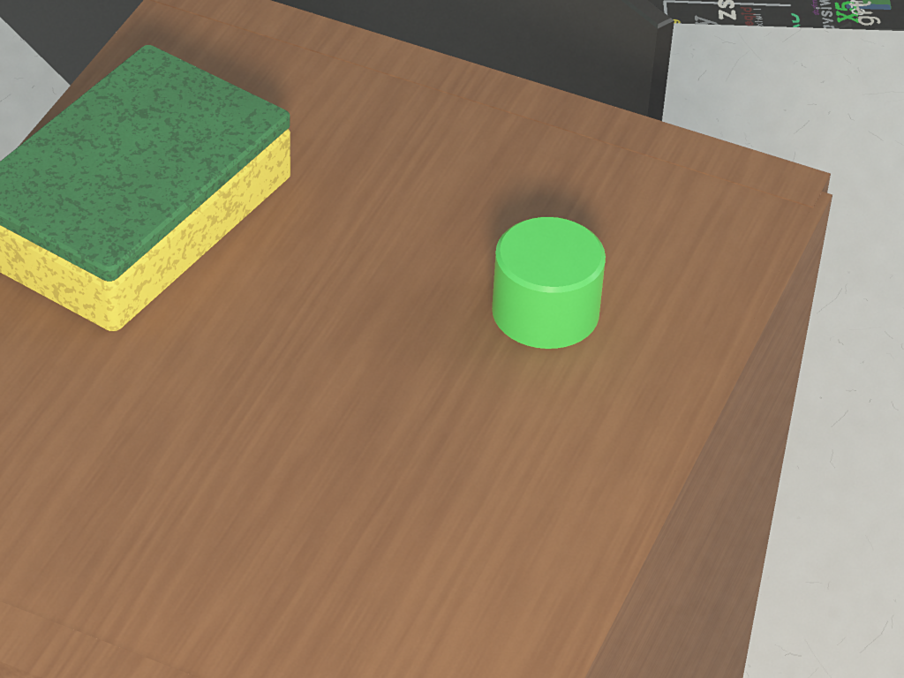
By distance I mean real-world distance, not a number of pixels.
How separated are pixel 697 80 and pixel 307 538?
0.959m

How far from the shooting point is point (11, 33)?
5.429 feet

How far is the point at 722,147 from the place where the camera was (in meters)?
0.853

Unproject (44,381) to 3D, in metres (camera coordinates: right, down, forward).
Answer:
(-0.117, 0.012, 0.770)

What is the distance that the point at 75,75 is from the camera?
140.1 centimetres

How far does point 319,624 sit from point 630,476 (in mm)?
102

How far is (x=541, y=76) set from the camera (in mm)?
1035

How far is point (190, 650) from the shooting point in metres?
0.704

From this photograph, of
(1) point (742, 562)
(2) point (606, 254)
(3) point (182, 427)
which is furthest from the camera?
(1) point (742, 562)

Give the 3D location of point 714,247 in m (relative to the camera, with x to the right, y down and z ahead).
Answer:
(0.080, -0.028, 0.821)

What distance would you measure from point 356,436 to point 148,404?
60 mm

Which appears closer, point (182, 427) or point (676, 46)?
point (182, 427)

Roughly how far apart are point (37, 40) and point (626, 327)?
0.700 m

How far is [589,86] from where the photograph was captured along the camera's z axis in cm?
101.1

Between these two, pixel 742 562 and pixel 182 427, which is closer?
pixel 182 427

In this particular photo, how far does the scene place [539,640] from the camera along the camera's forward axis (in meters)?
0.711

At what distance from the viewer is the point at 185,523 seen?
735mm

